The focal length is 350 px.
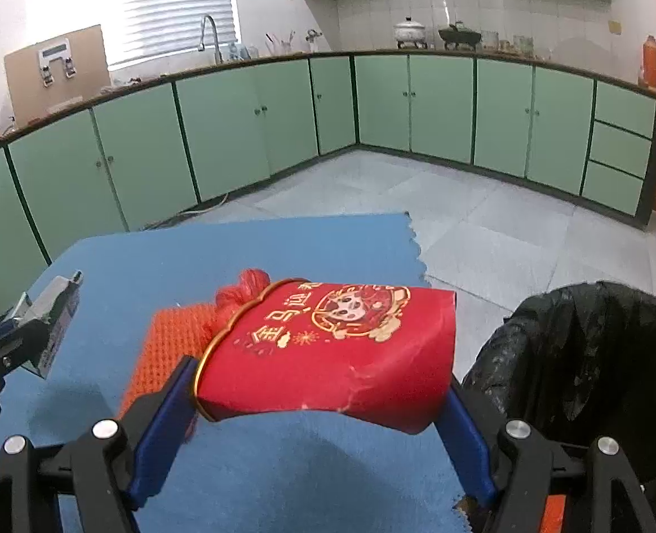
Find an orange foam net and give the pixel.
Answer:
(167, 348)

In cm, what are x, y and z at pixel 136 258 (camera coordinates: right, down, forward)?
(-26.4, -1.1, 42.8)

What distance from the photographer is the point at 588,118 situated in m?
1.30

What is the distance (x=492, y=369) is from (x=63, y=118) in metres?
1.65

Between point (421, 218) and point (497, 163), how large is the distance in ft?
2.58

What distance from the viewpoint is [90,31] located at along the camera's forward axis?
108.9 cm

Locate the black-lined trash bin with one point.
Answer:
[650, 383]

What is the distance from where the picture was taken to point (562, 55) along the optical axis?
1537 mm

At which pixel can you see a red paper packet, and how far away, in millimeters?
[333, 354], 97 millimeters

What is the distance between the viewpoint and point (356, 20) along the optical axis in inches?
95.10

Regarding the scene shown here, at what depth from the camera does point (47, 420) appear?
20.9cm

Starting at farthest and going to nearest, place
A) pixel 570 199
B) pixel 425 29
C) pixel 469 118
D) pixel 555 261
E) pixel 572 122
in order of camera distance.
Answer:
1. pixel 425 29
2. pixel 469 118
3. pixel 570 199
4. pixel 572 122
5. pixel 555 261

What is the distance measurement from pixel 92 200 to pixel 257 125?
3.224 feet

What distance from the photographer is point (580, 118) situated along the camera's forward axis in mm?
1334

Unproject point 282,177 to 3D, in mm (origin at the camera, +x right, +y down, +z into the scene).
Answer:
(-288, -568, 2141)

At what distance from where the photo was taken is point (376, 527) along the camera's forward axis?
0.15m

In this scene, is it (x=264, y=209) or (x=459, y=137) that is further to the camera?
(x=459, y=137)

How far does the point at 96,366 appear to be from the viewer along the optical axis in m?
0.27

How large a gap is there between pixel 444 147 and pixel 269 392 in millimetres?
2250

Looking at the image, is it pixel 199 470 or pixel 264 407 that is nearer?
pixel 264 407
